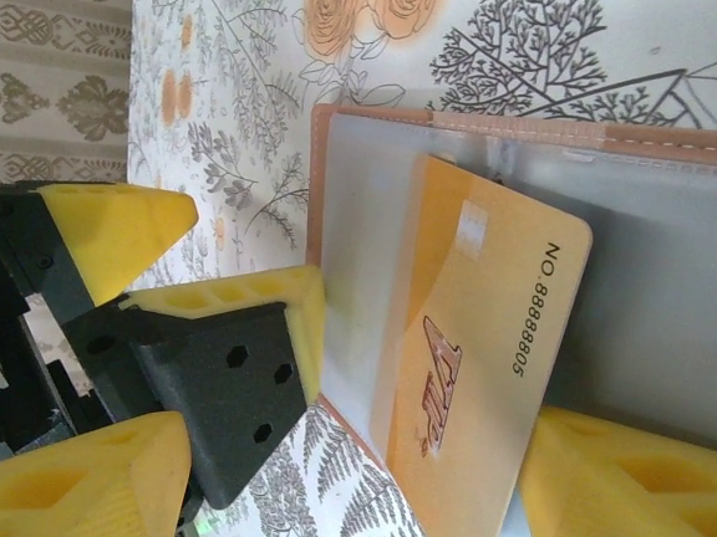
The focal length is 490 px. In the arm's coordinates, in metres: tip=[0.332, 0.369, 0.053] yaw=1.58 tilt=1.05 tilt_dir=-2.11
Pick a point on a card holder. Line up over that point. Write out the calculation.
Card holder: at (642, 199)
Where the gripper would land: (447, 409)
Gap right in the picture ~ 0.038 m
Gap up in the picture ~ 0.043 m
Picture right, in the arm's axes = (cos(yaw), sin(yaw)) = (cos(1.58), sin(1.58)) = (-0.009, 1.000)
Picture up, in the arm's axes = (-sin(yaw), cos(yaw)) = (-1.000, -0.009)
Move = gap right * picture right + gap up * picture up = 0.038 * (-0.009, 1.000) + 0.043 * (-1.000, -0.009) = (-0.043, 0.038) m
Goal = tip + move = (0.332, 0.369) + (-0.043, 0.038) = (0.289, 0.407) m
Length of the move = sqrt((-0.043)**2 + 0.038**2) = 0.057 m
Lined up before moving (within 0.02 m)? 0.057 >= 0.02, so no
